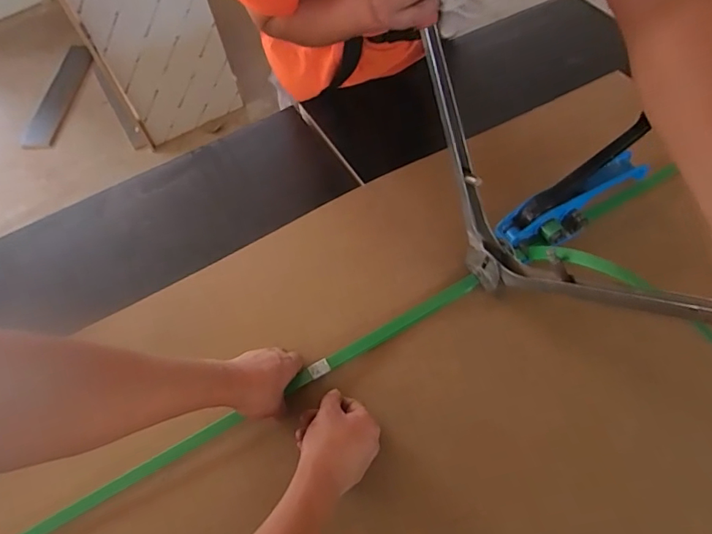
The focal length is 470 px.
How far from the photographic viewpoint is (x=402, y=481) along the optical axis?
55.5 centimetres

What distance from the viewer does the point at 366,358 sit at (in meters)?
0.621

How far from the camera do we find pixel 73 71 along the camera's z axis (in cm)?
209.2

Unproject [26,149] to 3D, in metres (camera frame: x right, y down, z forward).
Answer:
(-1.353, -0.485, 1.941)

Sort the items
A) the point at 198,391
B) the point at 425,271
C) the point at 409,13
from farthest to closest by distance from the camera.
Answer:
the point at 425,271, the point at 409,13, the point at 198,391

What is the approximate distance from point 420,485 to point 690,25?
531mm

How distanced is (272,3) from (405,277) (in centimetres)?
40.6

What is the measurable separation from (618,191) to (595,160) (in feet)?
0.338

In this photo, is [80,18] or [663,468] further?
[80,18]

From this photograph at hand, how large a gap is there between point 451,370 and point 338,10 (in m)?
0.473

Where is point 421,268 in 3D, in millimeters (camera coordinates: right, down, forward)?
(94, 2, 681)

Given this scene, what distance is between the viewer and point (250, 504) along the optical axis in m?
0.547

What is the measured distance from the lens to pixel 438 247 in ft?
2.291

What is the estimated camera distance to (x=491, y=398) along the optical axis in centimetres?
60.0

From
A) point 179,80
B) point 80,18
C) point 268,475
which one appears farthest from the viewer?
point 179,80

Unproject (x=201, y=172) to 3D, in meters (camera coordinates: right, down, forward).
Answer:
(-0.268, -0.164, 0.823)

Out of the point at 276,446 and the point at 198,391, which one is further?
the point at 276,446

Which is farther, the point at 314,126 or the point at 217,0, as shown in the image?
the point at 217,0

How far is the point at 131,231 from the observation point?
0.786 metres

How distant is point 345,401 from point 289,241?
10.53 inches

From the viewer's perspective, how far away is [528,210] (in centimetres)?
68.1

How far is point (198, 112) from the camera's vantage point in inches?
73.65

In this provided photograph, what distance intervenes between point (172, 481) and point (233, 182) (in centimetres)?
47.1
